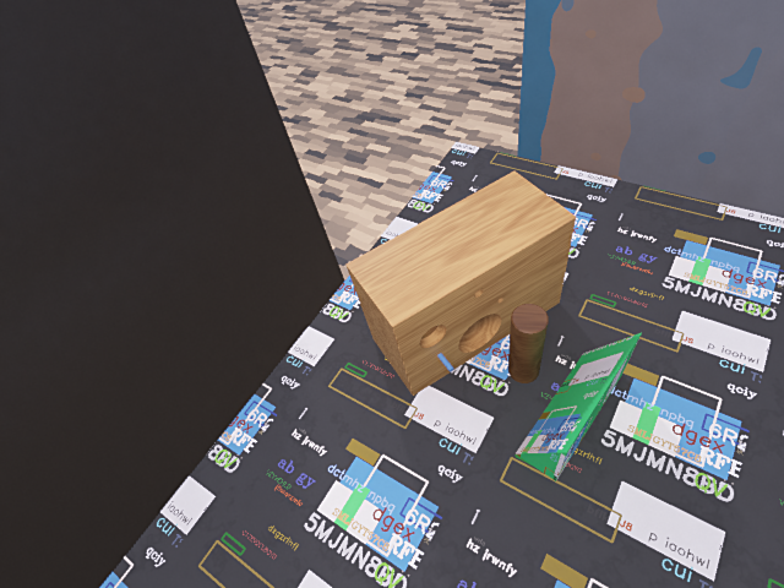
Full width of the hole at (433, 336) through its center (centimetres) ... 2.6
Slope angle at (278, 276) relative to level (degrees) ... 90
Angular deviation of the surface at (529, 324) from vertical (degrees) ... 90
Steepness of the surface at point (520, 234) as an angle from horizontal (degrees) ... 0
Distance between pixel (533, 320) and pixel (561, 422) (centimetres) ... 8.1
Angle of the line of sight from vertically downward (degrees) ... 38
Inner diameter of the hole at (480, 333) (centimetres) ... 4.7
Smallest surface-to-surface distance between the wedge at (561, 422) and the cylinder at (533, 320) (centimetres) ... 2.1
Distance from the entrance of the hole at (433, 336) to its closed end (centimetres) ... 1.0
